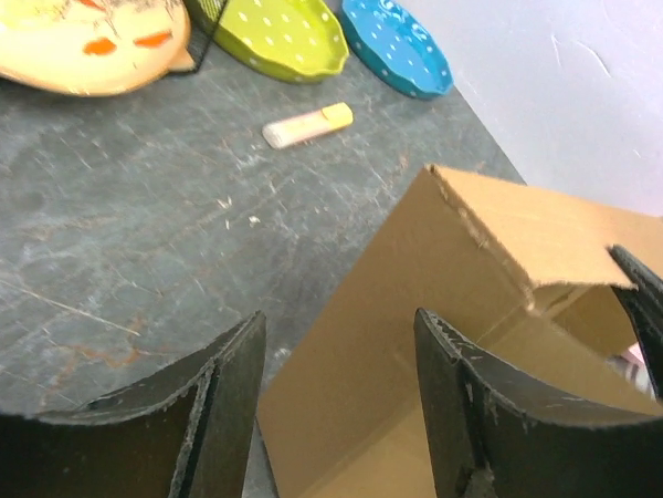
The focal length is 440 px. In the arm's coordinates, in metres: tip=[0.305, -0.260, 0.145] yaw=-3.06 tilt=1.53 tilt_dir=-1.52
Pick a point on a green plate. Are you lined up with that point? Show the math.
Green plate: at (287, 39)
Spot straight below the gripper: (212, 422)
Offset right in the picture ≈ 0.002 m
Offset up in the picture ≈ 0.390 m
Picture right, in the arm's axes = (cos(yaw), sin(yaw)) = (cos(-3.06), sin(-3.06)) = (-0.997, -0.082)
Picture up, in the arm's axes = (-sin(yaw), cos(yaw)) = (0.082, -0.997)
Move = offset right · picture right + offset up · picture up = 0.002 · (-0.997, -0.082) + 0.390 · (0.082, -0.997) = (0.030, -0.389) m
New position = tip + move = (0.305, -0.260) + (0.030, -0.389) = (0.335, -0.649) m
Length of the move = √(0.030² + (-0.389)²) = 0.390 m
Lined up (within 0.02 m)? 0.390 ≥ 0.02, so no
